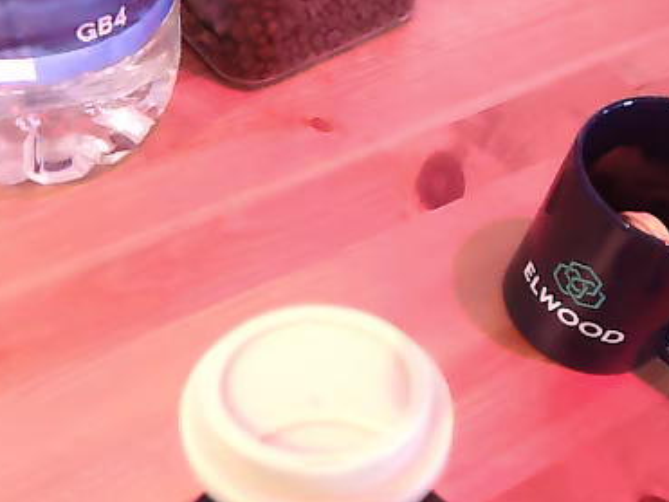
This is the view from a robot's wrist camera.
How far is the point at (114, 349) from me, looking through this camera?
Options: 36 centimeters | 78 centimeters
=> 36 centimeters
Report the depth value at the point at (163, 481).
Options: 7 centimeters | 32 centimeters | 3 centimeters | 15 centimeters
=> 32 centimeters
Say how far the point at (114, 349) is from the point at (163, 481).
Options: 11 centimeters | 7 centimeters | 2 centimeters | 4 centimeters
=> 7 centimeters
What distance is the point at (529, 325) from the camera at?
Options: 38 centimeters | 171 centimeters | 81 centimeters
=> 38 centimeters
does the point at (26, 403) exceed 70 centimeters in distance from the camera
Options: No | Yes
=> No
